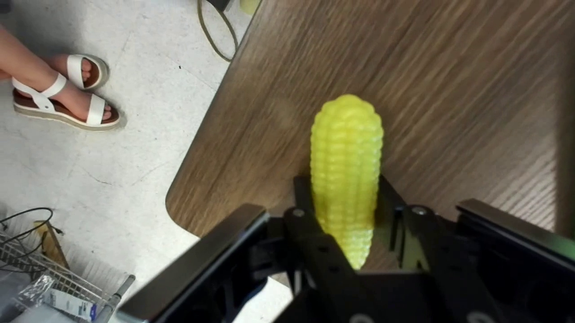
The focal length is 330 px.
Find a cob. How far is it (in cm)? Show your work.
Pixel: (346, 153)
Edges: (310, 178), (378, 184)
Span in pixels = √((378 - 310)² + (184 - 178)²) = 68 px
Actual span ≈ 3.2 cm
Depth = focal length · actual span / span in pixels = 330 · 3.2 / 68 = 15.5 cm
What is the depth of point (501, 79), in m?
0.154
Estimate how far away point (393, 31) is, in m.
0.153
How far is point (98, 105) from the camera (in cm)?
91.9
